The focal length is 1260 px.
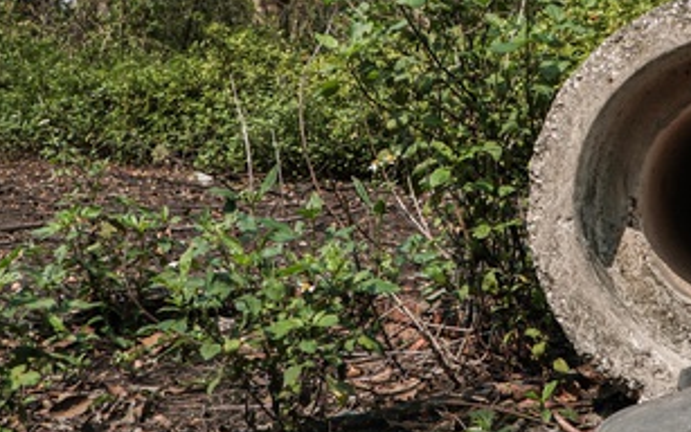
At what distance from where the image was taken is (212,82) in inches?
366

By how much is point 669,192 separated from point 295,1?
24.3 feet

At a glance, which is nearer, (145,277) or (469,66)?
(469,66)

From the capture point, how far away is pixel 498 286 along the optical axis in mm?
4046

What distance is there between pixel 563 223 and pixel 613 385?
1.67 ft

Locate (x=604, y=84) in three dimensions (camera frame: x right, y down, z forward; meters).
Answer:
(0.76, -0.39, 3.66)

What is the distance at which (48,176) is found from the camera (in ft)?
29.4

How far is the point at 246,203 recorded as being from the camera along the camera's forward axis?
158 inches

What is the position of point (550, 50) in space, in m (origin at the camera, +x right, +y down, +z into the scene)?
(0.67, -0.54, 4.08)

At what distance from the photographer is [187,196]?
25.0 ft

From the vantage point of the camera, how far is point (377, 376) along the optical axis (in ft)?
13.8

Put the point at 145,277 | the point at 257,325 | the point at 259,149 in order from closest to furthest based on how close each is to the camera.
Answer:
1. the point at 257,325
2. the point at 145,277
3. the point at 259,149

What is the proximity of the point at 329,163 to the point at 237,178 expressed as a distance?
0.71m

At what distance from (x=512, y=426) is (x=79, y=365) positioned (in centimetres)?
122

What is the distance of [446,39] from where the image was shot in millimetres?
3988

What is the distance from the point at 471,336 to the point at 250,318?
2.92ft

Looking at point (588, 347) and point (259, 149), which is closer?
point (588, 347)

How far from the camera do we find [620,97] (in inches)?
145

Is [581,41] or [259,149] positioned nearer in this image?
[581,41]

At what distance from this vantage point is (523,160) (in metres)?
4.04

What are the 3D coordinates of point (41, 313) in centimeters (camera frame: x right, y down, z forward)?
(-111, 35, 487)

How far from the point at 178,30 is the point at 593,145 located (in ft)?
30.9

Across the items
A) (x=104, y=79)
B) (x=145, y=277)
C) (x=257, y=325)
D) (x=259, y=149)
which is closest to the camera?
(x=257, y=325)
